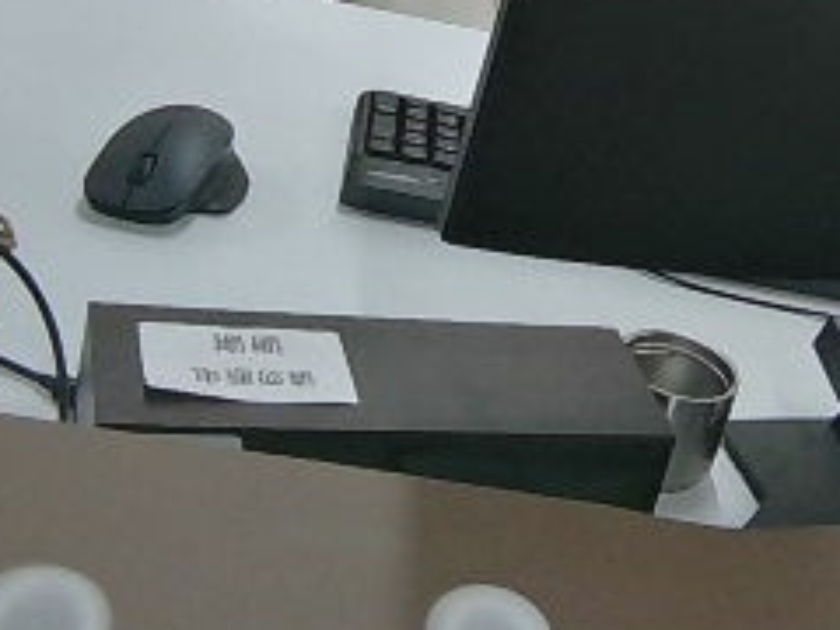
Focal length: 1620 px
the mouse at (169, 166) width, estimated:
80 millimeters
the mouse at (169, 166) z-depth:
835 millimeters
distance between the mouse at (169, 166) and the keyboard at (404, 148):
152 millimeters
